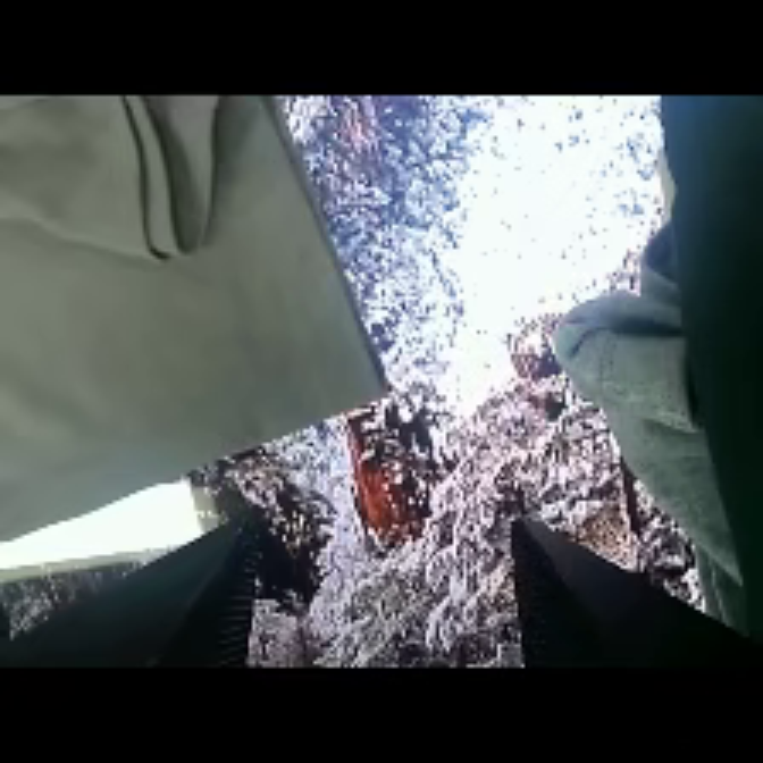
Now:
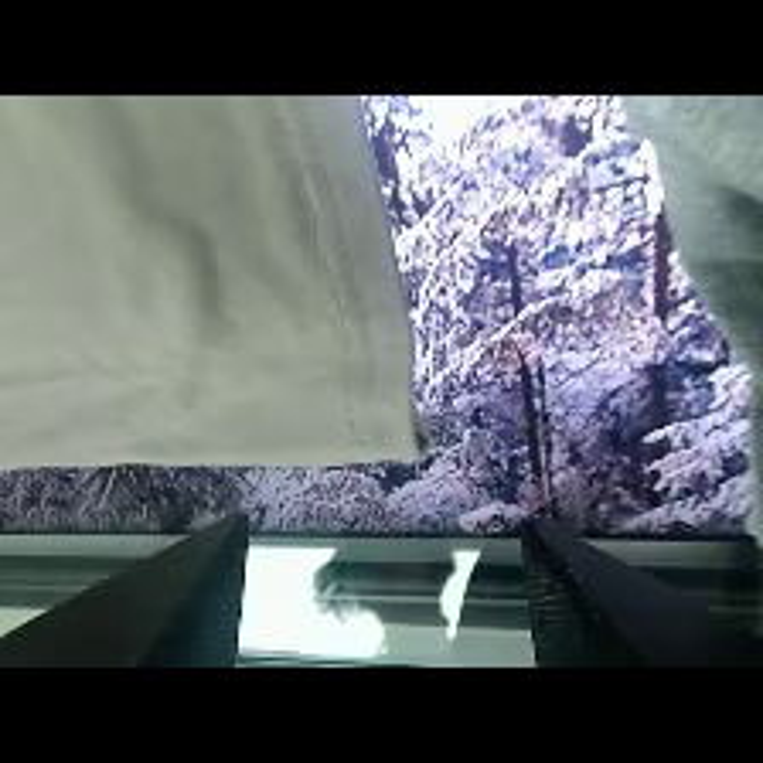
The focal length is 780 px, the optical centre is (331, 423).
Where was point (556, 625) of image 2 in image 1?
on the gripper
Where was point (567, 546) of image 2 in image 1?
on the gripper
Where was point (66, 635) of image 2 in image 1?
on the gripper
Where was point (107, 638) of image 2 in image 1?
on the gripper
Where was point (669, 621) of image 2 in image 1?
on the gripper
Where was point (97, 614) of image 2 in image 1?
on the gripper
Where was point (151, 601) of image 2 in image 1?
on the gripper
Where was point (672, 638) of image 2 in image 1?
on the gripper
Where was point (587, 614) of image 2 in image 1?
on the gripper
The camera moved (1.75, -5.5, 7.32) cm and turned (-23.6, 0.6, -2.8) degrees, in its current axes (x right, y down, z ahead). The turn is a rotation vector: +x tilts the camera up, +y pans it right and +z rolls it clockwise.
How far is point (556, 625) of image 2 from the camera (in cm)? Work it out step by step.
Match in image 1: it moves with the camera, so can't triangulate
Estimated depth ≈ 14.4 cm
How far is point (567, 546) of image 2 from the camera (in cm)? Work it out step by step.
Match in image 1: it moves with the camera, so can't triangulate
Estimated depth ≈ 14.5 cm
